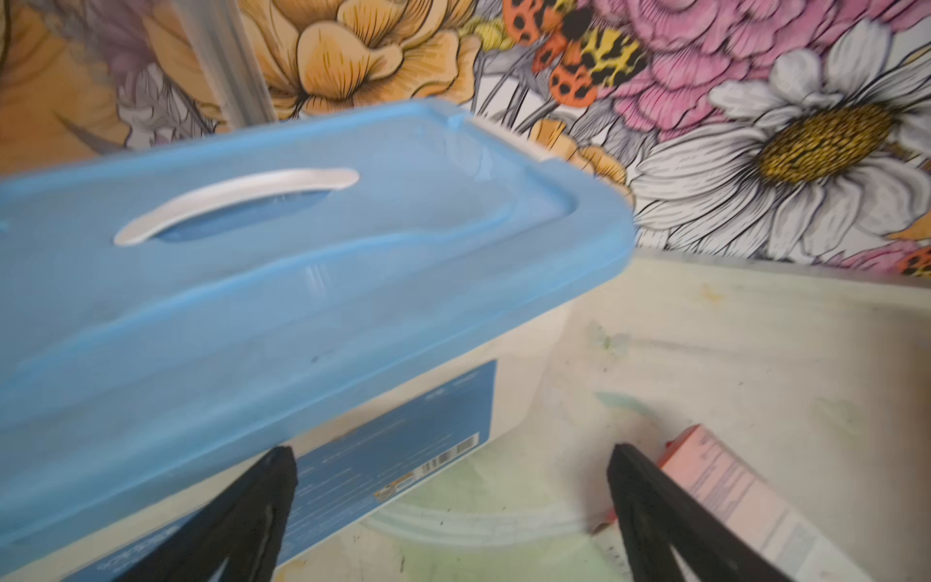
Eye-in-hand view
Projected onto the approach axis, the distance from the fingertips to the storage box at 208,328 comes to 0.044 metres.
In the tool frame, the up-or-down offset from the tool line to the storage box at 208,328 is 0.015 metres up.
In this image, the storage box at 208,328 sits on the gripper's left.
